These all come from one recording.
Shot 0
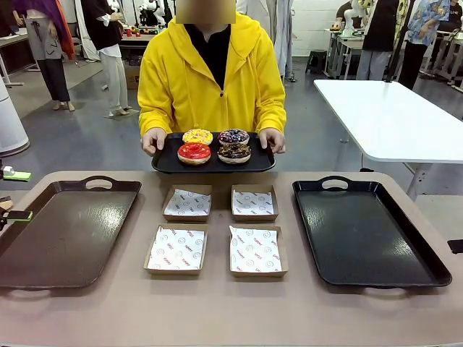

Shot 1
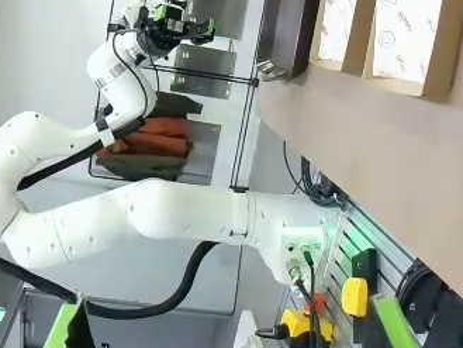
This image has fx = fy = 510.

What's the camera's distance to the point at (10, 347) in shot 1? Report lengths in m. about 3.884 m
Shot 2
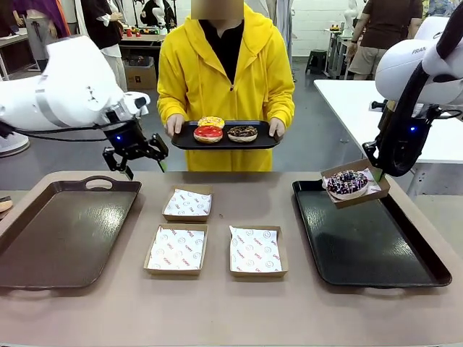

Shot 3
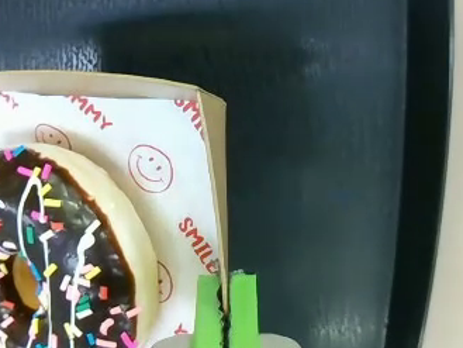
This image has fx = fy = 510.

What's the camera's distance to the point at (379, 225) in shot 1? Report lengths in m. about 0.810 m
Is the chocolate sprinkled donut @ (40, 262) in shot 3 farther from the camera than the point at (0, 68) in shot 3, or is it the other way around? the point at (0, 68) in shot 3
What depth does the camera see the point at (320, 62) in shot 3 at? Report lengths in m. about 0.278 m
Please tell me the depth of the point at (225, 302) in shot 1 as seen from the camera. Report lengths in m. about 4.437 m
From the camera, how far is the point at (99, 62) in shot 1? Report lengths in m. about 1.033 m
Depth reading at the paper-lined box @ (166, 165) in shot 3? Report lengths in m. about 0.158 m
